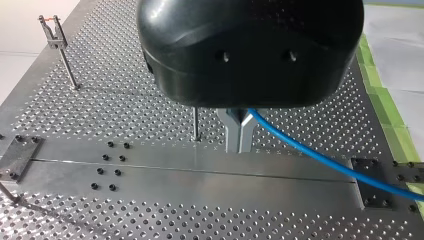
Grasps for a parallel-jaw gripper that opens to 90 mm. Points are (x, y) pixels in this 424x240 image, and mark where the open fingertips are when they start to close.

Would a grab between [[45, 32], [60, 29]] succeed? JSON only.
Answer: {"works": false, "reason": "too_narrow"}

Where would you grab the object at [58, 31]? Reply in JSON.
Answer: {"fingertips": [[34, 34], [70, 27]]}

